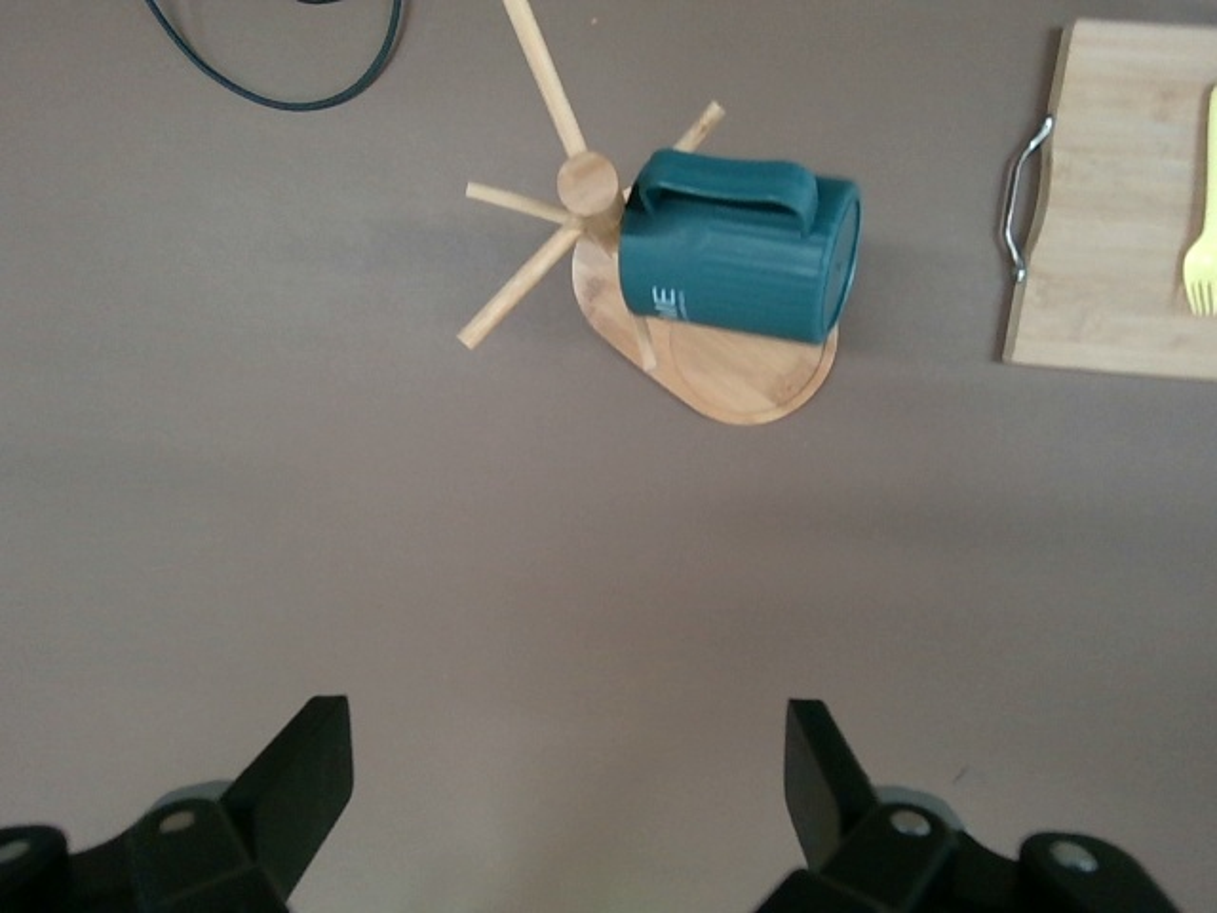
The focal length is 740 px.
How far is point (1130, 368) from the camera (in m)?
0.557
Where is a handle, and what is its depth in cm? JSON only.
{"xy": [757, 185], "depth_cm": 30.4}
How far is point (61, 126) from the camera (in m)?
0.581
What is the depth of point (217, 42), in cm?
56.3
